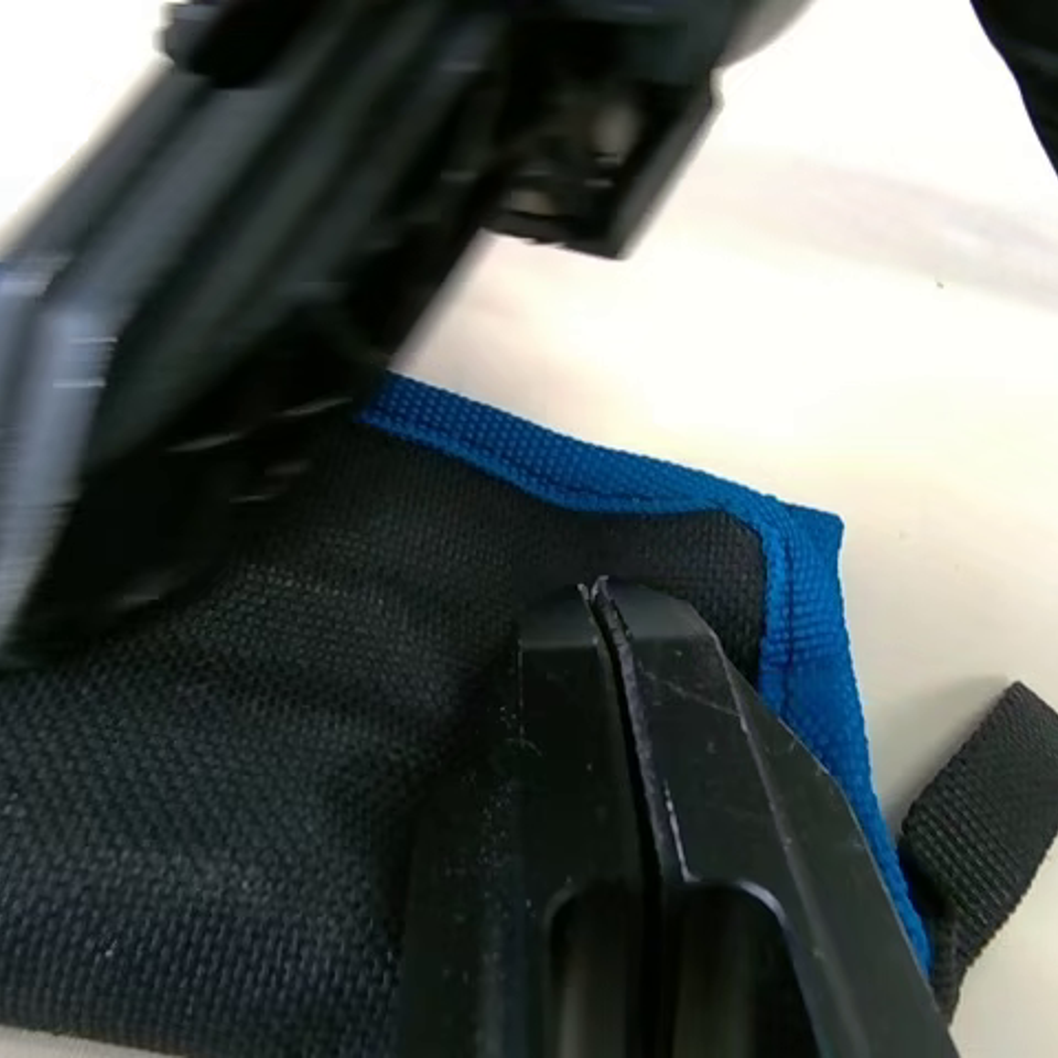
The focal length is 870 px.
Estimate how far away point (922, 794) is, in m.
0.10
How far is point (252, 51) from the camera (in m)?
0.08
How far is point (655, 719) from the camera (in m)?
0.07
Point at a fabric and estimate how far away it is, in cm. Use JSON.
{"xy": [142, 843], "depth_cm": 7.0}
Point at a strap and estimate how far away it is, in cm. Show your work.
Pixel: (984, 825)
Edge pixels: (913, 805), (1033, 879)
Apparent span = sqrt((1033 - 913)^2 + (879 - 805)^2) = 141 px
Actual span ≈ 1.6 cm
Depth = focal length * actual span / apparent span = 870 * 1.6 / 141 = 9.9 cm
